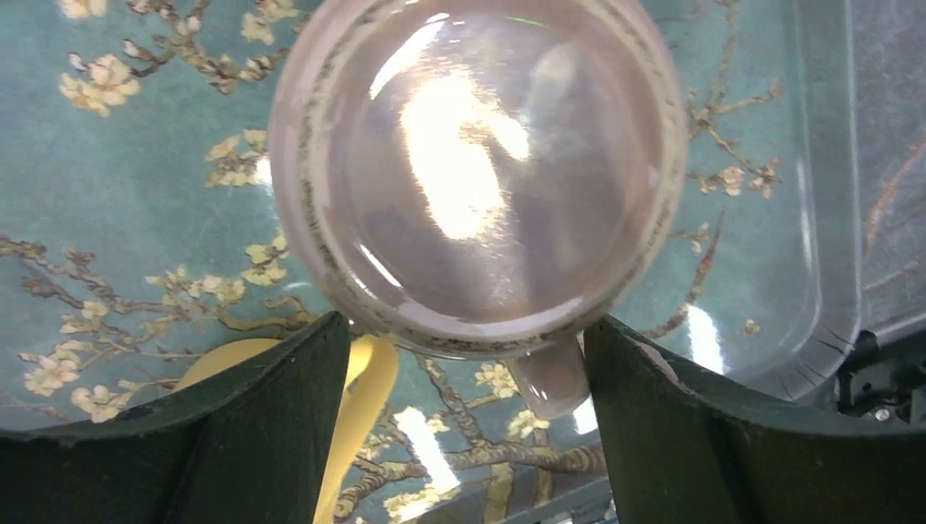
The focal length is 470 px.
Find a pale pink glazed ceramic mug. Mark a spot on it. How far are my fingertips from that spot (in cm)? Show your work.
Where the fingertips would meet: pixel (464, 322), depth: about 14.9 cm
Pale pink glazed ceramic mug: pixel (481, 133), depth: about 8.9 cm
Ahead = object depth - fingertip depth = 8.9 - 14.9 = -6.0 cm
Right of the fingertips: about 0.4 cm
Down from the fingertips: about -4.3 cm
Total distance = sqrt(ahead^2 + right^2 + down^2) = sqrt((-6.0)^2 + 0.4^2 + (-4.3)^2) = 7.4 cm
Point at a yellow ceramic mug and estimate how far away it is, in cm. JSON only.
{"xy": [375, 359], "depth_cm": 18.7}
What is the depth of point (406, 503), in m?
0.260
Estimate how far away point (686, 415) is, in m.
0.078
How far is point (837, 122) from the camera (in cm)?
21.5
